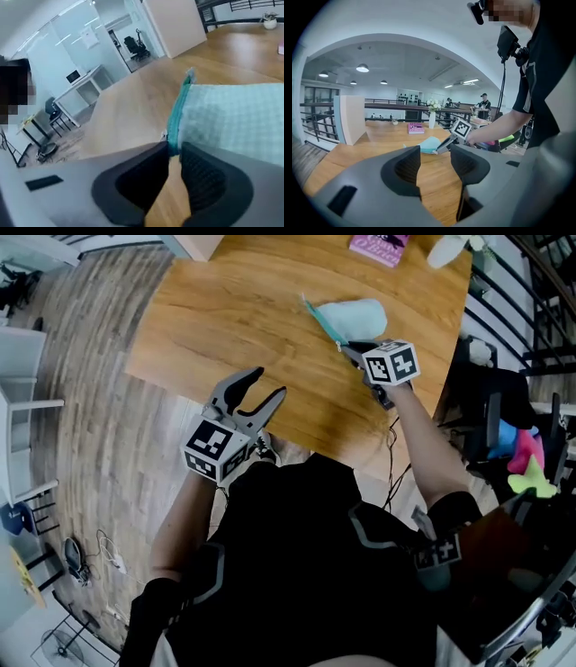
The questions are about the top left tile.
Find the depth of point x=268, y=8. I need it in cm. 200.8
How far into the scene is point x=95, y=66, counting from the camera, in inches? 115.7
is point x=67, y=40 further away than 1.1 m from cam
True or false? True
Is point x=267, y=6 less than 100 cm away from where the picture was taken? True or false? False
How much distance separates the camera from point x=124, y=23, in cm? 458.0
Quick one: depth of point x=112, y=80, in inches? 125.2
